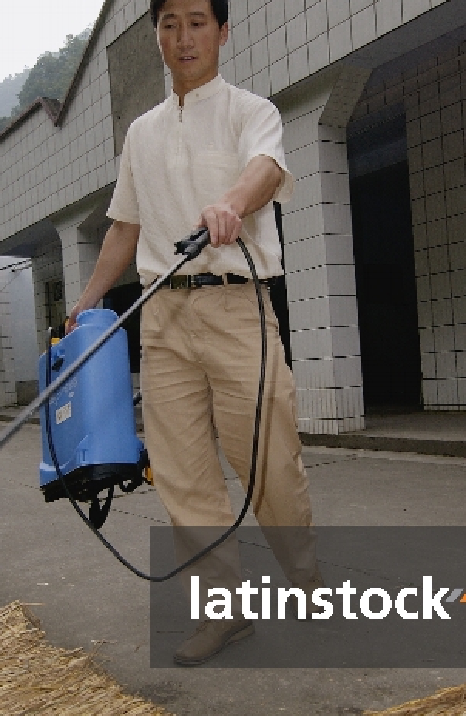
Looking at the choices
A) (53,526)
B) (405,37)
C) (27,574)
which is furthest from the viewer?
(405,37)

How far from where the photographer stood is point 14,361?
66.7 feet

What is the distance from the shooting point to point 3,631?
2.61 m

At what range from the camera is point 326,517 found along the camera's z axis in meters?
4.29

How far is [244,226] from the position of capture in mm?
2498

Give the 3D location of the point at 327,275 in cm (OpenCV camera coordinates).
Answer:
(80, -70, 766)

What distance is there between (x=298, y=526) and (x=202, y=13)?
1421 millimetres

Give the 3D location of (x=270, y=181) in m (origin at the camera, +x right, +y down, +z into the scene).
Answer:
(0.10, -0.46, 2.36)

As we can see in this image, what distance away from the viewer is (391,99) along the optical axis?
368 inches

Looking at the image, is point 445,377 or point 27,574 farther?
point 445,377

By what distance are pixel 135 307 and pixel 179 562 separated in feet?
2.72

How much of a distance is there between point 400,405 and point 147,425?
26.9 ft

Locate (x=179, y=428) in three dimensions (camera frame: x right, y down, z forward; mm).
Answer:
(-147, 195, 2495)

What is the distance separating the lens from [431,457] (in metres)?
6.31

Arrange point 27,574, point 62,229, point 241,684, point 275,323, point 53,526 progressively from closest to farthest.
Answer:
point 241,684 < point 275,323 < point 27,574 < point 53,526 < point 62,229

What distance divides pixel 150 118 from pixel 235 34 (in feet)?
21.4

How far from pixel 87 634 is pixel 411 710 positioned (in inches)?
44.7

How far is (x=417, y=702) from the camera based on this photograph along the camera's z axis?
185 centimetres

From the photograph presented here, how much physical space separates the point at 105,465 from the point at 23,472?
4.69m

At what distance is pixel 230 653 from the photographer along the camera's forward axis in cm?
238

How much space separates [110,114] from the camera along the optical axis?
36.0 feet

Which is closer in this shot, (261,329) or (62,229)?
(261,329)
